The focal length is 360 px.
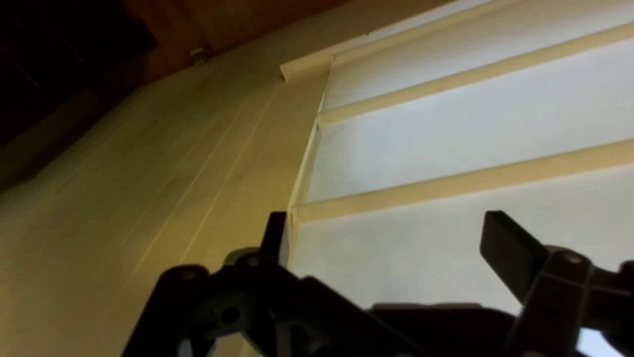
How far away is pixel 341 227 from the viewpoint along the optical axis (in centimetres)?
40.6

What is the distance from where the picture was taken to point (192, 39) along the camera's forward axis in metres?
1.54

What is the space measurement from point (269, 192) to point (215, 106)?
55.9 cm

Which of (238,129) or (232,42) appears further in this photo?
(232,42)

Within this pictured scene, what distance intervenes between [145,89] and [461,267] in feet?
5.50

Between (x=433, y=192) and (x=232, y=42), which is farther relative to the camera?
(x=232, y=42)

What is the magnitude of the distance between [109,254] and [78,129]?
3.930 ft

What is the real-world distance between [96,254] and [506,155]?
0.62 meters

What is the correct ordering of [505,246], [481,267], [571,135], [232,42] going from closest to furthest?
1. [505,246]
2. [481,267]
3. [571,135]
4. [232,42]

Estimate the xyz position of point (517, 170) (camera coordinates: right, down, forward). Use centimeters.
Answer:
(19.6, -1.0, 36.0)

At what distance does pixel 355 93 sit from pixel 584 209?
0.46 m

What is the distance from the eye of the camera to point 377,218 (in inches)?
15.60

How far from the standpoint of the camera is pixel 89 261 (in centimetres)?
58.2

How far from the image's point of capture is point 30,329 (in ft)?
1.62

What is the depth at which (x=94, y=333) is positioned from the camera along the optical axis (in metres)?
0.43

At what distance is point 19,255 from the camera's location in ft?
2.37

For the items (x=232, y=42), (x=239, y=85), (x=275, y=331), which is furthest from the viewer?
(x=232, y=42)

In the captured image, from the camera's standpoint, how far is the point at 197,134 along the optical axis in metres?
0.88

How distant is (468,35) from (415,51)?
0.335 feet

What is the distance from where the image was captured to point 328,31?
43.83 inches

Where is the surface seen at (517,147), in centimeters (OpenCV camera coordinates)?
(22.0, -3.7, 40.3)

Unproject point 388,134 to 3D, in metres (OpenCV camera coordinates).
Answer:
(0.101, -0.067, 0.535)
